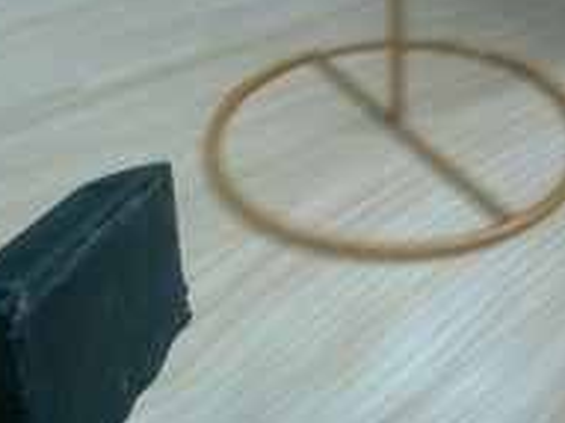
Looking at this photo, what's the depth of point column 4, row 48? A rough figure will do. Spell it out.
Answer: thirty-eight centimetres
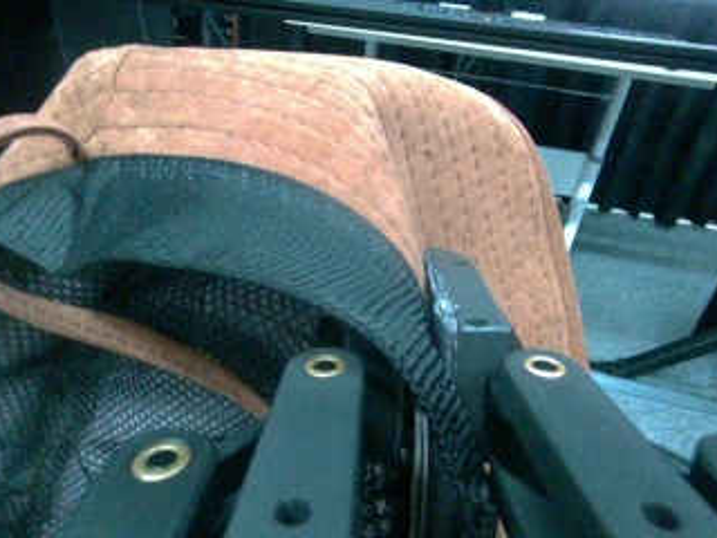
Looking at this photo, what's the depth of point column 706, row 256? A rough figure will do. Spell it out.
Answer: one hundred eighty-six centimetres
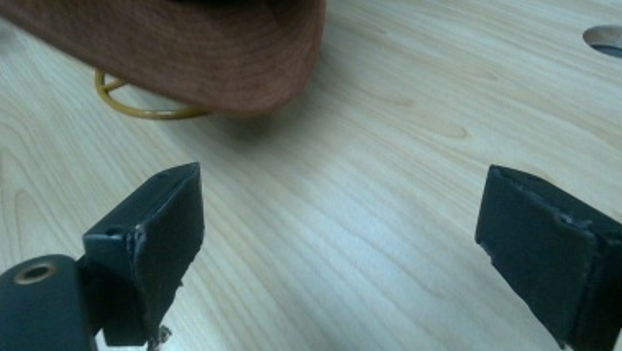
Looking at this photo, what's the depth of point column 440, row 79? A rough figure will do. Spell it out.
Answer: twenty-six centimetres
